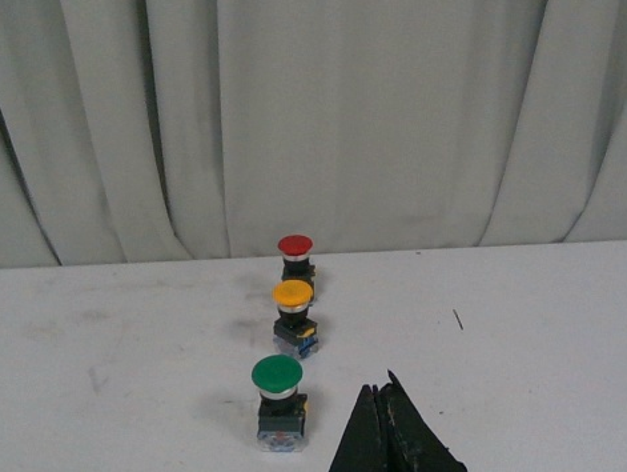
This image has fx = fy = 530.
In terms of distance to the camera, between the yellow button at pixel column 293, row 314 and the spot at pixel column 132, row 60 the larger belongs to the spot at pixel column 132, row 60.
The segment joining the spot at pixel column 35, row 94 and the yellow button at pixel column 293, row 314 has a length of 37.6 cm.
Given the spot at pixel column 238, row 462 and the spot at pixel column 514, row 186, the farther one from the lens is the spot at pixel column 514, row 186.
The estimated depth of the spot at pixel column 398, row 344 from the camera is 53.7 cm.
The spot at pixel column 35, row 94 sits 58.6 cm from the camera.
